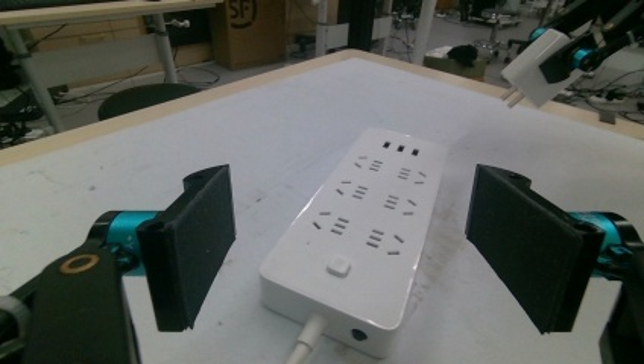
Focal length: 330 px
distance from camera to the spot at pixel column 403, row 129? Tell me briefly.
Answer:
Roughly 42.5 cm from the viewpoint.
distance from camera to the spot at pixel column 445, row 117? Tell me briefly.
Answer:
Roughly 46.6 cm from the viewpoint.
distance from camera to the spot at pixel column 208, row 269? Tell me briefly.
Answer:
Roughly 8.4 cm from the viewpoint.
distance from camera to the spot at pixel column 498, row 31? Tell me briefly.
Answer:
Roughly 418.1 cm from the viewpoint.
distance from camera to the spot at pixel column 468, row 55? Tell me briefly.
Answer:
Roughly 283.8 cm from the viewpoint.
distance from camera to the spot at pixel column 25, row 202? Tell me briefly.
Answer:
Roughly 27.2 cm from the viewpoint.
